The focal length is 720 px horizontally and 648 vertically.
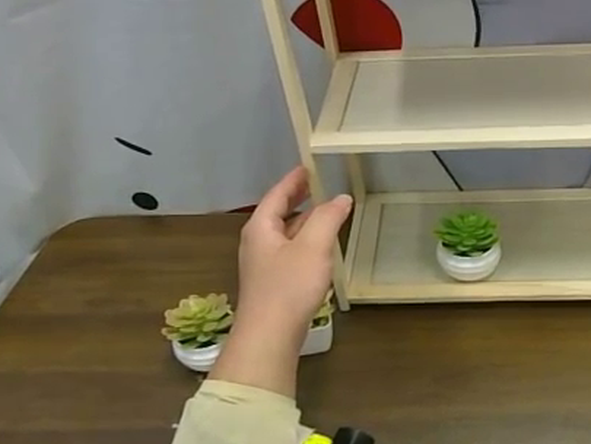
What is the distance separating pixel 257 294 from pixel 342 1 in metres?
0.34

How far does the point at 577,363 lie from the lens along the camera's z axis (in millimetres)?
602

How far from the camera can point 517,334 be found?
2.105 feet

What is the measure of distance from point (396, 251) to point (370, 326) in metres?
0.10

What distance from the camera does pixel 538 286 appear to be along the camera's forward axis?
2.126ft

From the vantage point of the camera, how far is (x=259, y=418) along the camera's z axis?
446mm

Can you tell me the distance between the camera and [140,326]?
2.451 feet

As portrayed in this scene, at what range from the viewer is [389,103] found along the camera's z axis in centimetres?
60.9

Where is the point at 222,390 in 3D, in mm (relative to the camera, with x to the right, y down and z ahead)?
(-43, 115, 463)

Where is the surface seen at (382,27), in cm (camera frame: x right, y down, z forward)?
(8.1, -20.4, 67.1)

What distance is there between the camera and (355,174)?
0.79 metres

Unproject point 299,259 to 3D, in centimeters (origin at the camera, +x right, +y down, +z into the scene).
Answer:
(0.3, 2.8, 48.6)

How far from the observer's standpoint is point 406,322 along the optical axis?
67.7cm

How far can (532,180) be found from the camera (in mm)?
776
